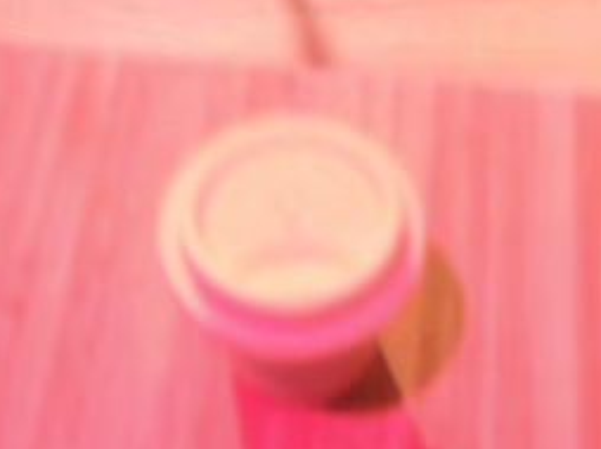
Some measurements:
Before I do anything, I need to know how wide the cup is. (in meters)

0.036

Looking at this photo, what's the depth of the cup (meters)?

0.142

